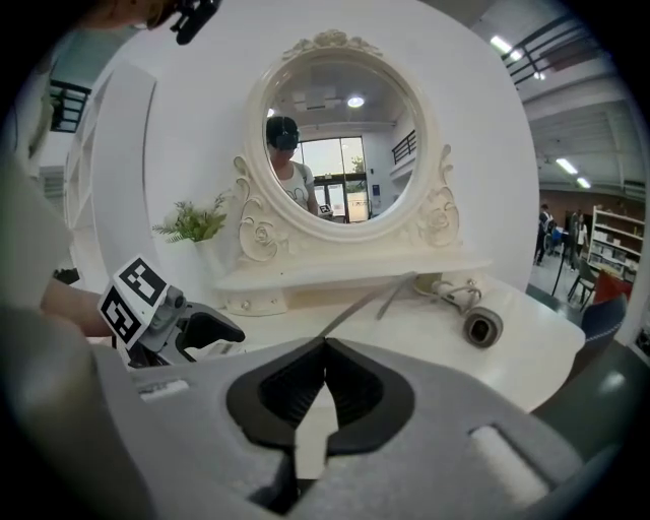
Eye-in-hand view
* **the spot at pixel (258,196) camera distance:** 375 mm.
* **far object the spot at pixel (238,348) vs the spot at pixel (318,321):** The spot at pixel (318,321).
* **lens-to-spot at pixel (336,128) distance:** 3823 mm.
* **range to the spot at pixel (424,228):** 397 mm.
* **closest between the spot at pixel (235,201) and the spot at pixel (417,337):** The spot at pixel (417,337).
